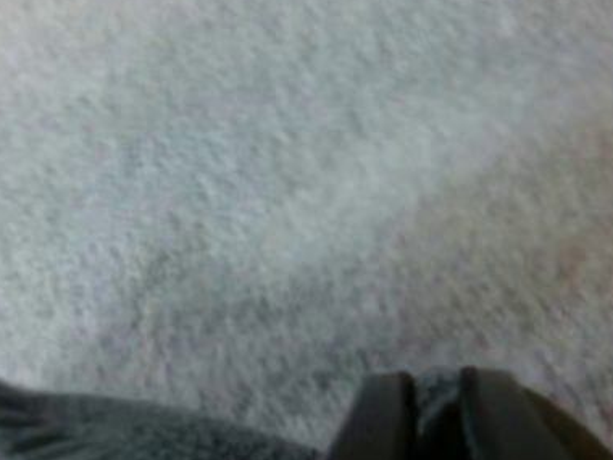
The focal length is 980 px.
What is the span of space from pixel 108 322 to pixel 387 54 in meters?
0.114

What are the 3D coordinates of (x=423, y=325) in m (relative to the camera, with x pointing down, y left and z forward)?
(0.024, -0.029, 0.244)

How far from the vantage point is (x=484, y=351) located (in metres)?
0.235

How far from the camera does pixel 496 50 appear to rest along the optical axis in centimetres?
24.6

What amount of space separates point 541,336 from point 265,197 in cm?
8.8

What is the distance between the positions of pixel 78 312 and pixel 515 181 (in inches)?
5.54

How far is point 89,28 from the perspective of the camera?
1.049 ft

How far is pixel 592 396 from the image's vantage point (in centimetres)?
22.0

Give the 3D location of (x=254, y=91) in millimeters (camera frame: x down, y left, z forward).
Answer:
(-40, 15, 283)

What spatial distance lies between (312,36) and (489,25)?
0.174 ft

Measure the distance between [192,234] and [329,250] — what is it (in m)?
0.046

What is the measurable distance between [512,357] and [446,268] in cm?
2.8

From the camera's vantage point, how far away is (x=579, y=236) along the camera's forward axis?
22.7 cm

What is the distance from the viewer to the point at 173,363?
0.282 meters

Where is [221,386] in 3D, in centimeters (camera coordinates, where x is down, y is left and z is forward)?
(4.3, 2.3, 27.2)

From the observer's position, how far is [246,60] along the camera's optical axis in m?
0.286

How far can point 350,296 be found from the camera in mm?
256

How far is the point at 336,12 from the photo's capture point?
27.3 centimetres
